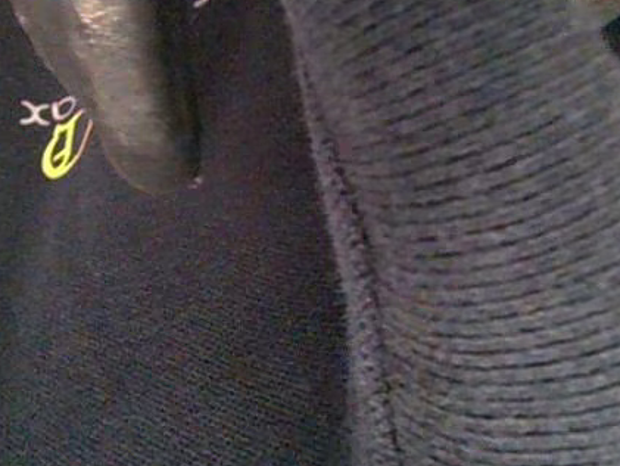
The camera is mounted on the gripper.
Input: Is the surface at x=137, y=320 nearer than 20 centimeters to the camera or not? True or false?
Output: True
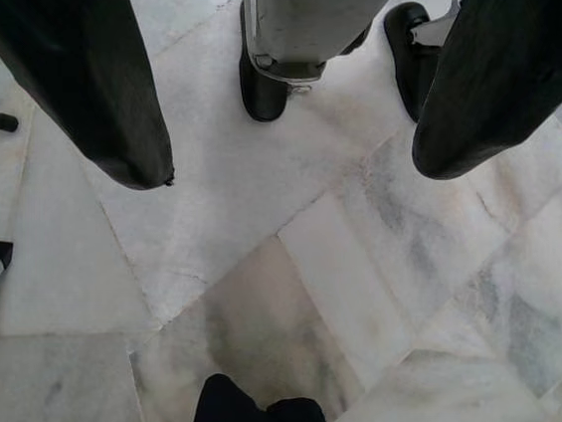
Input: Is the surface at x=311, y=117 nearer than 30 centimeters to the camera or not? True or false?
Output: False
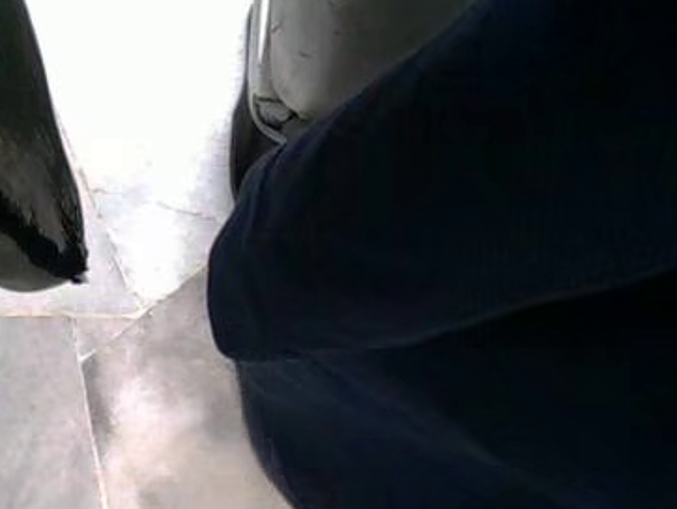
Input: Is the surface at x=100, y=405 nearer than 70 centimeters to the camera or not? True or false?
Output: True
